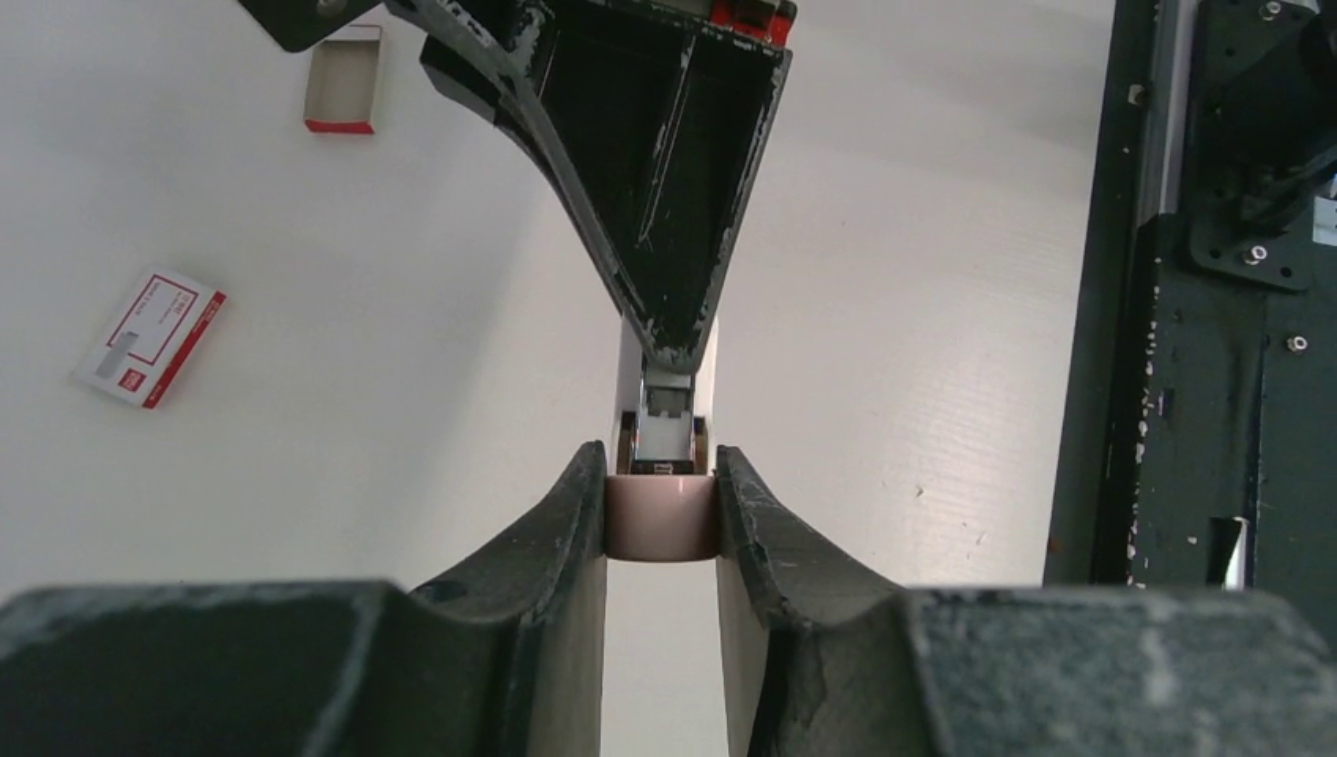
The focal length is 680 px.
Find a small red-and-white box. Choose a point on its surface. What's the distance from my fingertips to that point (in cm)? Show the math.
Where the fingertips would meet: pixel (664, 463), depth ≈ 14.9 cm
Small red-and-white box: pixel (131, 363), depth ≈ 33.9 cm
Forward = object depth - fingertip depth = 33.9 - 14.9 = 19.0 cm
Right of the fingertips ≈ -27.1 cm
Down from the fingertips ≈ -2.8 cm
Distance = √(forward² + right² + down²) = √(19.0² + (-27.1)² + (-2.8)²) = 33.2 cm
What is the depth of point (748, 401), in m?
0.358
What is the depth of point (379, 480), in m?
0.340
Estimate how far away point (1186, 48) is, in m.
0.419
